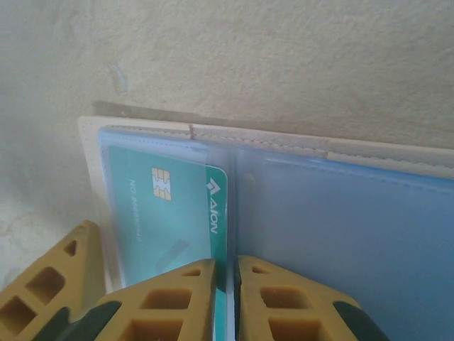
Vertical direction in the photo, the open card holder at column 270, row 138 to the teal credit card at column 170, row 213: down.
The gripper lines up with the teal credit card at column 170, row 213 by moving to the left.
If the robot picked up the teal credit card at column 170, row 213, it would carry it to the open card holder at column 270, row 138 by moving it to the right in the frame.
